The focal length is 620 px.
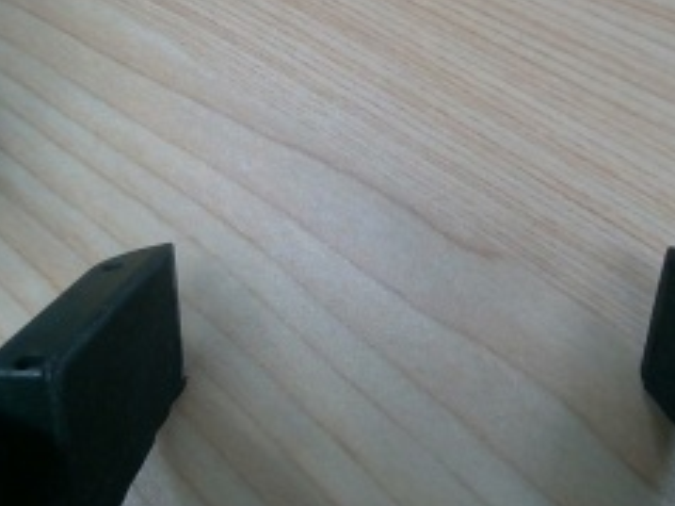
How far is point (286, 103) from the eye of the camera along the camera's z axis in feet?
0.425

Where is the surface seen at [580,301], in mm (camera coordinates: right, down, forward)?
(42, 8, 106)

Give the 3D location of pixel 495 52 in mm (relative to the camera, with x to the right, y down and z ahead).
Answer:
(35, -44, 135)

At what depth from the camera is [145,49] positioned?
0.138 meters

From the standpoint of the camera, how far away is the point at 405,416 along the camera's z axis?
0.320 feet

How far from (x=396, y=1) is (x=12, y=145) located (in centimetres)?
9.0

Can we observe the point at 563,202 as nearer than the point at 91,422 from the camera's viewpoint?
No

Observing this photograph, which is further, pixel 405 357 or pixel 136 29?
pixel 136 29

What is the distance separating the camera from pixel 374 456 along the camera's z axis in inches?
3.72

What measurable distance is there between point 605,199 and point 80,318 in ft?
0.312

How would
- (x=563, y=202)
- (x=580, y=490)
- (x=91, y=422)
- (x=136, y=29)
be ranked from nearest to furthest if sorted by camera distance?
(x=91, y=422) → (x=580, y=490) → (x=563, y=202) → (x=136, y=29)

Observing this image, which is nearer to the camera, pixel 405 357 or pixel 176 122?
pixel 405 357

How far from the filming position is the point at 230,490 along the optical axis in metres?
0.093

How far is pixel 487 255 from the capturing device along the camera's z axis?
111 mm

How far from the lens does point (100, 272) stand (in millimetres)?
78

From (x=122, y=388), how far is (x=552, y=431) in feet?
0.213

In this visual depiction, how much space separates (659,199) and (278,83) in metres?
0.080

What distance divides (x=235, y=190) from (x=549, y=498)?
0.250ft

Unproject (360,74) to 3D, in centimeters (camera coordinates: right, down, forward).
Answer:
(0.5, -3.8, 13.3)

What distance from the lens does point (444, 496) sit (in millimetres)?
92

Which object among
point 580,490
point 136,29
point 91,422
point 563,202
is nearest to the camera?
point 91,422

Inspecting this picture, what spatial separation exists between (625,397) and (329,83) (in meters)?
0.084

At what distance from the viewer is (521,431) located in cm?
9.6
